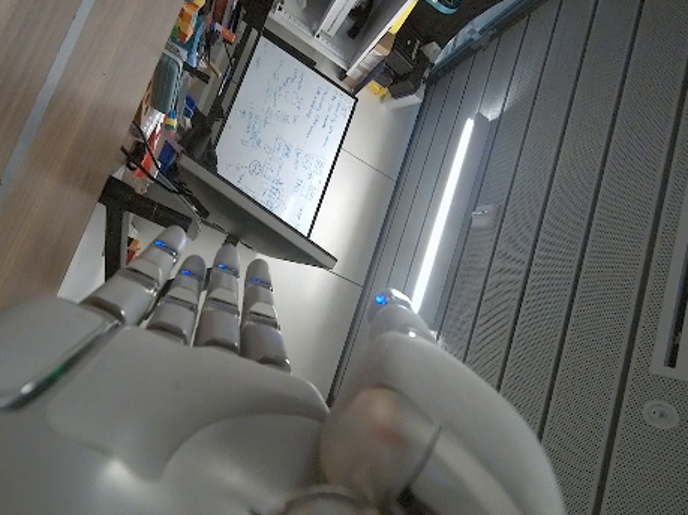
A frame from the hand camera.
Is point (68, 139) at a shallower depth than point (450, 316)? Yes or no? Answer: Yes.
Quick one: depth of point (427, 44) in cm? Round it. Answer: 258
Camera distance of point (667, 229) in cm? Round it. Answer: 135
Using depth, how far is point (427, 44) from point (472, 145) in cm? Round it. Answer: 90
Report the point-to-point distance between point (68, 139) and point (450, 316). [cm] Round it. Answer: 189
